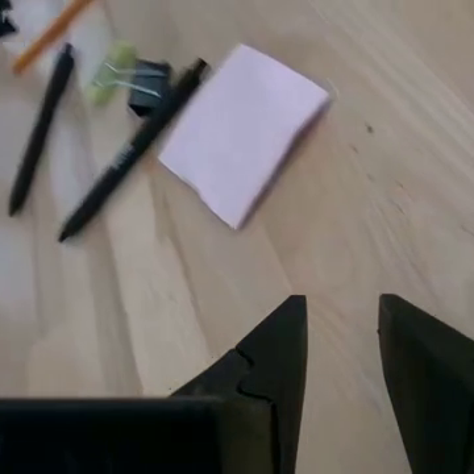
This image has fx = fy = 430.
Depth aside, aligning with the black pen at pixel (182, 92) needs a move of 7.8 centimeters to the left and 4.9 centimeters up.
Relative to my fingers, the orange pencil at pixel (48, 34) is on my left.
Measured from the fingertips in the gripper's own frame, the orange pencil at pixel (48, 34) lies 23.5 centimeters to the left, 9.4 centimeters up and 31.9 centimeters forward.
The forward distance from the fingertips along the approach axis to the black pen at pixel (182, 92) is 16.0 centimeters.
